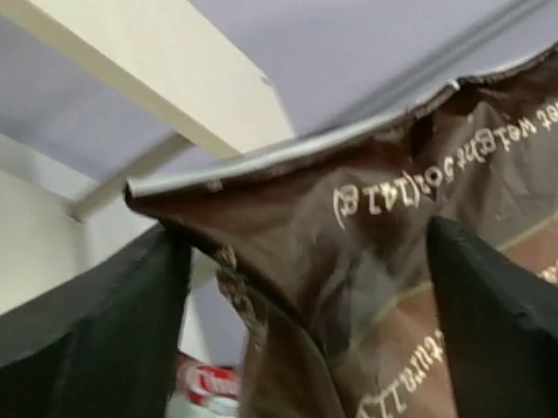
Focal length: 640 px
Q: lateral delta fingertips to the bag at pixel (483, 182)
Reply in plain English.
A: Measured sideways from the fingers, the position of the bag at pixel (483, 182) is 4.1 cm to the right.
